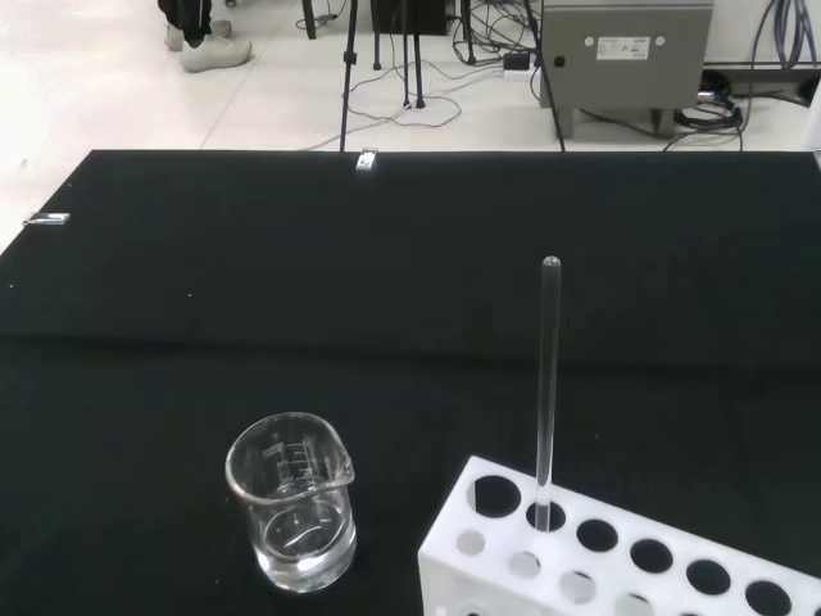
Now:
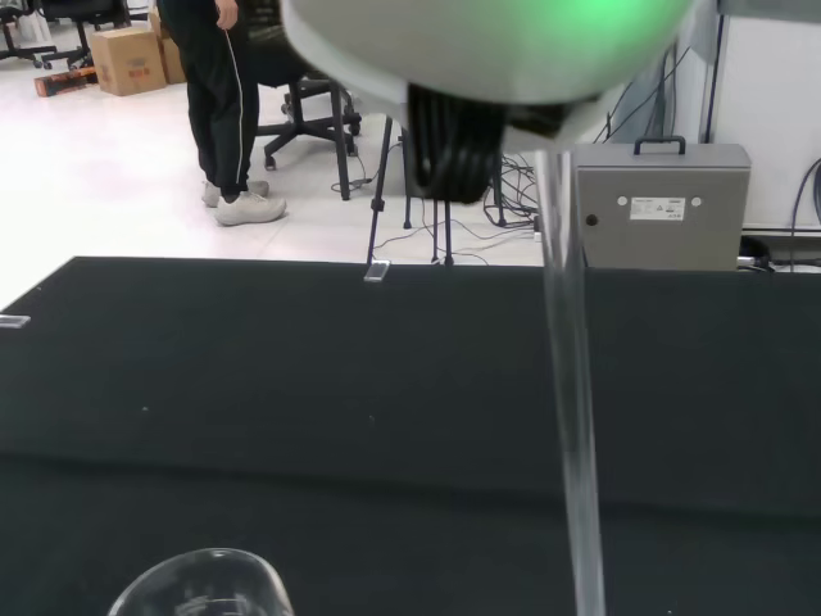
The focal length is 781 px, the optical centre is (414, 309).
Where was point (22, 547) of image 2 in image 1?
[122, 410]
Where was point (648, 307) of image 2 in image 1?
[597, 189]
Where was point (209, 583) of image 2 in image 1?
[287, 433]
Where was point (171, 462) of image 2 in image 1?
[222, 340]
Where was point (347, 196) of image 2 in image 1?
[313, 35]
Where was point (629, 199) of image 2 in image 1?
[595, 39]
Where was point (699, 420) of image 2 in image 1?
[630, 290]
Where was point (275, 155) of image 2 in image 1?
out of view
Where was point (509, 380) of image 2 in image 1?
[483, 261]
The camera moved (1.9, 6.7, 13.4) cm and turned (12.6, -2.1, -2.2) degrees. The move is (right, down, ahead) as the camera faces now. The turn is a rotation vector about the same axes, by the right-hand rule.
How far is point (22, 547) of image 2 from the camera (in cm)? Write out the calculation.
Match in image 1: (122, 410)
Lens distortion: small
Without the rotation = (122, 410) rotated by (-12.6, 2.1, 2.2) degrees = (133, 579)
Shift in x = 133 - 22 = 111 px
Pixels from centre = 133 - 414 = -281 px
Depth = (focal length * move right - pixels from centre * move ahead) / shift = (781 * 1.9 - (-281) * 13.4) / 111 = (1483.9 - (-3765.4)) / 111 = 5249.3 / 111 = 47.3 cm
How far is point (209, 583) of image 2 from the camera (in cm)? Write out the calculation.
Match in image 1: (287, 433)
Lens distortion: small
Without the rotation = (287, 433) rotated by (-12.6, 2.1, 2.2) degrees = (301, 612)
Shift in x = 301 - 209 = 92 px
Pixels from centre = 301 - 414 = -113 px
Depth = (focal length * move right - pixels from centre * move ahead) / shift = (781 * 1.9 - (-113) * 13.4) / 92 = (1483.9 - (-1514.2)) / 92 = 2998.1 / 92 = 32.6 cm
